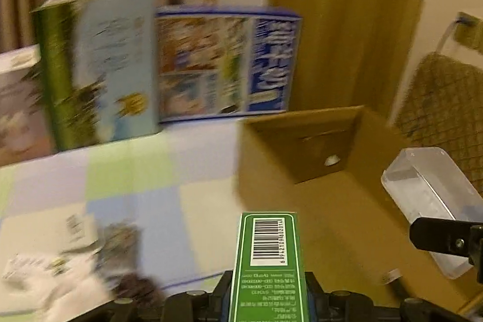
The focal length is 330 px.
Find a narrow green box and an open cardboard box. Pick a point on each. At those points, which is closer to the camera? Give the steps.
Narrow green box: at (268, 285), depth ≈ 12.4 cm
Open cardboard box: at (322, 165), depth ≈ 54.0 cm
Depths: 12.4 < 54.0
Answer: narrow green box
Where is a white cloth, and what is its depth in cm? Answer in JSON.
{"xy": [70, 294], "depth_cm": 28.0}
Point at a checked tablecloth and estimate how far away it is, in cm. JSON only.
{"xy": [35, 205], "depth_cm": 41.3}
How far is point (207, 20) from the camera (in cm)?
52.2
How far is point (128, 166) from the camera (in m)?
0.514
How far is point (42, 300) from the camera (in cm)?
26.1
